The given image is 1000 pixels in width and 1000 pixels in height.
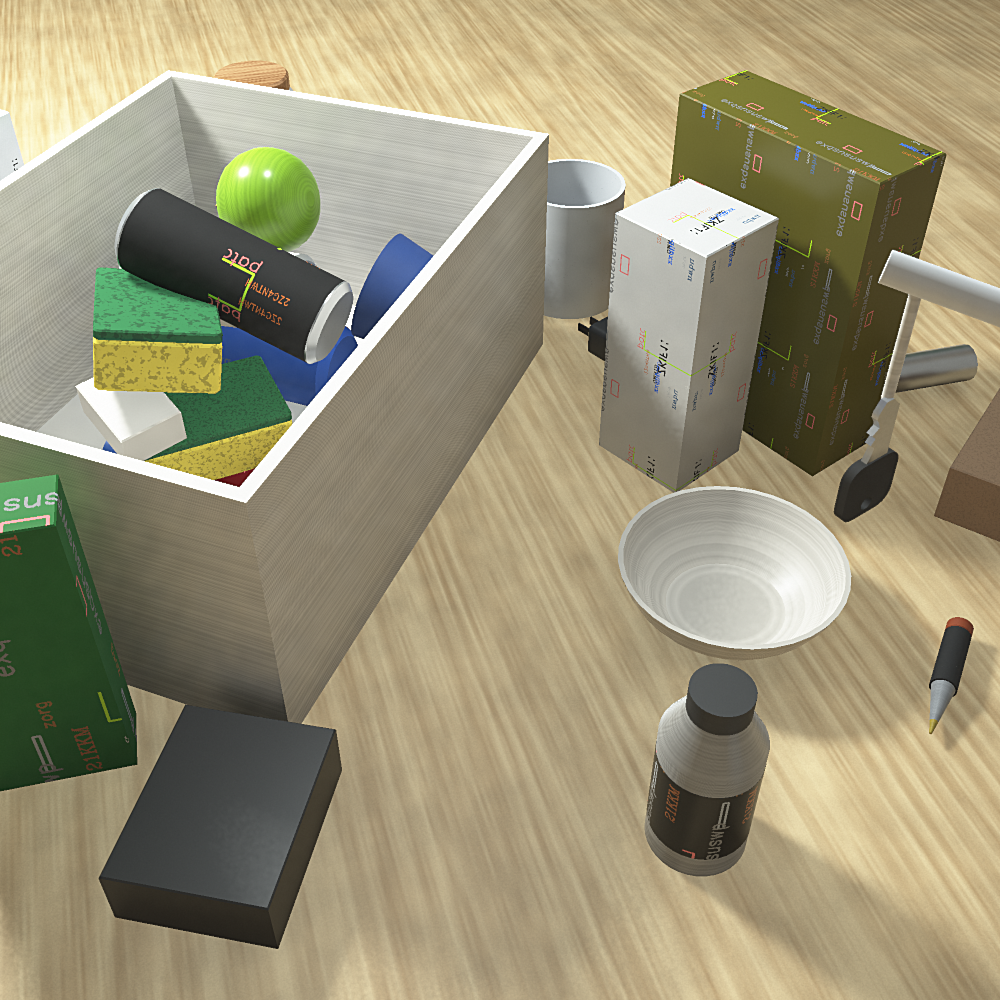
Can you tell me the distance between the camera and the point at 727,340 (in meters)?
0.725

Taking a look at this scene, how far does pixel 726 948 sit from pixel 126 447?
0.407 meters

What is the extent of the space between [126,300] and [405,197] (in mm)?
262

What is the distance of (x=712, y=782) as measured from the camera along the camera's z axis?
521 mm

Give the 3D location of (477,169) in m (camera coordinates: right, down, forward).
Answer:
(-0.016, -0.231, 0.825)

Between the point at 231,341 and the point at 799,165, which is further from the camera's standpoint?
the point at 231,341

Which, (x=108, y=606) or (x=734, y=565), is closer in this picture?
(x=108, y=606)

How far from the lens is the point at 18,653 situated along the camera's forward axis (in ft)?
1.796

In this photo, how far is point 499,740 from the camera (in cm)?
63.1

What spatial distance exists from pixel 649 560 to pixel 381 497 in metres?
0.166

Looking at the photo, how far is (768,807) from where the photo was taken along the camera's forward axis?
1.970 feet

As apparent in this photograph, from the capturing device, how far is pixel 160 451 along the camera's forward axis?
67.9 cm

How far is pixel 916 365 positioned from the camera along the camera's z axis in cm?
84.7

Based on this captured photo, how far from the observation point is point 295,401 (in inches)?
32.59

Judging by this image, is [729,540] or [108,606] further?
[729,540]

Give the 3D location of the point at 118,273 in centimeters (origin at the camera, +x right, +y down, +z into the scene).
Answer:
(-22.8, -13.6, 70.7)

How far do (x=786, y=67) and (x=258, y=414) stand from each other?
2.880 feet
